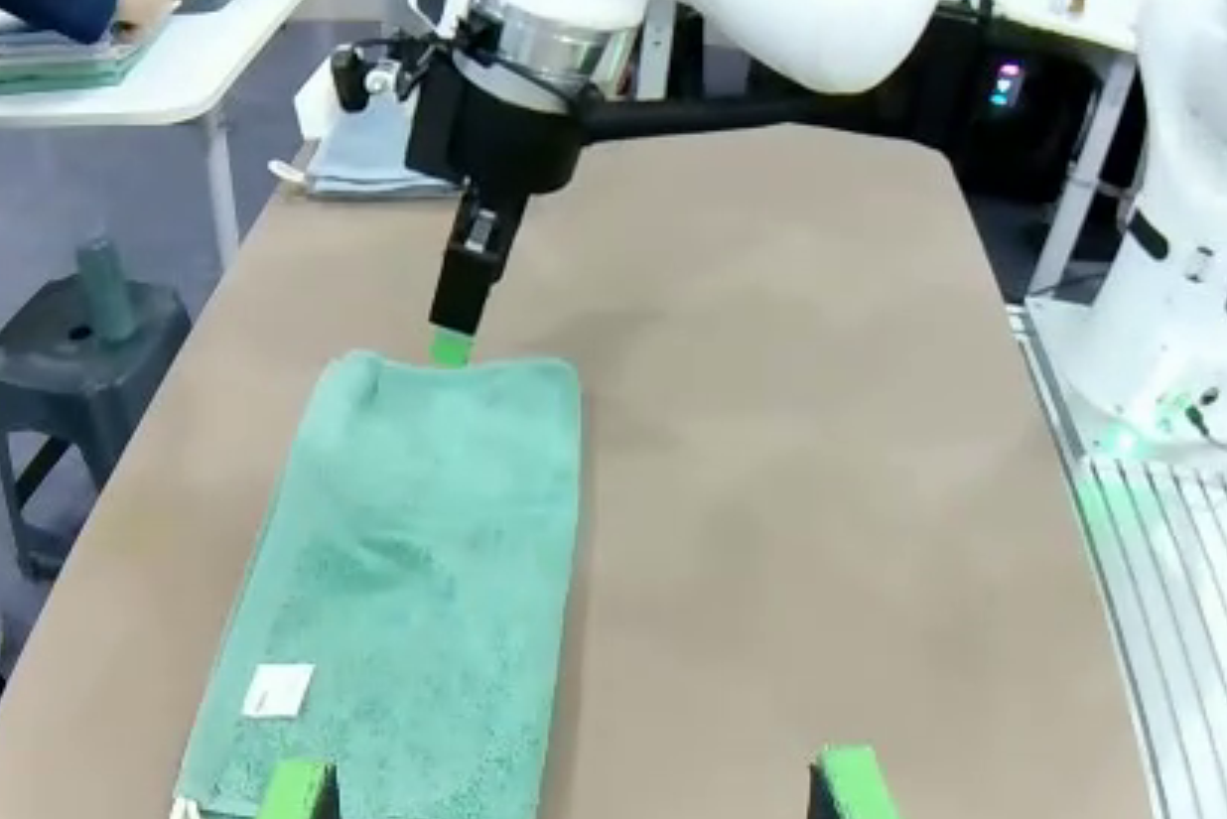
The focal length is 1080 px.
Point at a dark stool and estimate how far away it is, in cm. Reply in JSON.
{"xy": [72, 385], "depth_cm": 136.5}
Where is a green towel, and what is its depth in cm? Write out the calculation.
Pixel: (409, 576)
Edge pixels: (248, 575), (560, 625)
Size in pixels = √((560 - 248)² + (625 - 575)²) = 316 px
True size ≈ 16.8 cm
Depth = focal length × true size / size in pixels = 1080 × 16.8 / 316 = 57.4 cm
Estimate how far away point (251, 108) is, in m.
2.873
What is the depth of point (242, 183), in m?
2.550
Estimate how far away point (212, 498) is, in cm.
60.5
